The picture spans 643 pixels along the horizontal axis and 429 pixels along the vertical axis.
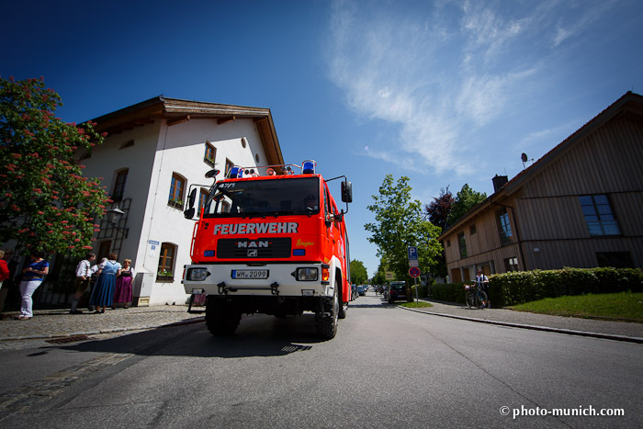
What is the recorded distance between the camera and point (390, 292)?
20.2 metres

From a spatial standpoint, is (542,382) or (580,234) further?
(580,234)

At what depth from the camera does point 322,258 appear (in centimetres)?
404

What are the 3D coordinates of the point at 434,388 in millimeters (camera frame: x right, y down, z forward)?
(984, 1505, 2377)

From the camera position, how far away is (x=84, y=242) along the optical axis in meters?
8.30

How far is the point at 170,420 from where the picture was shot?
5.82 ft

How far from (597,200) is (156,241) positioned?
849 inches

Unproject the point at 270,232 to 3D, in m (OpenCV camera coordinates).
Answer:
(-0.78, 0.28, 4.18)

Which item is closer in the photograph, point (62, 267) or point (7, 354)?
point (7, 354)

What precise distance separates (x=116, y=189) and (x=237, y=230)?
35.7 ft

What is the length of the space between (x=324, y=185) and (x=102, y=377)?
3856mm

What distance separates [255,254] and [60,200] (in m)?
8.14

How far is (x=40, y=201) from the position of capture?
7.66 metres

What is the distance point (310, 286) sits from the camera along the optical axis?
3.79 metres

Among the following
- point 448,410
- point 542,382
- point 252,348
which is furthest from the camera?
point 252,348

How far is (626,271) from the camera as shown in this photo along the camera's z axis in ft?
35.1

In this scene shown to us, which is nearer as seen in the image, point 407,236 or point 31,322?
point 31,322

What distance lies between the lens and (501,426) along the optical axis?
1688 mm

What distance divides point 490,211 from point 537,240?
3.81m

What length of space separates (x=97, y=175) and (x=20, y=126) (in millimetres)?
5286

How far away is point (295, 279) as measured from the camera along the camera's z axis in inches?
150

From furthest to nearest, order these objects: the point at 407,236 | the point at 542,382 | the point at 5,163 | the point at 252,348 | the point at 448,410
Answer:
the point at 407,236 > the point at 5,163 > the point at 252,348 > the point at 542,382 > the point at 448,410

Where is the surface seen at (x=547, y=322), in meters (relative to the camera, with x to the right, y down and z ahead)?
(5.42, 2.59, 6.56)
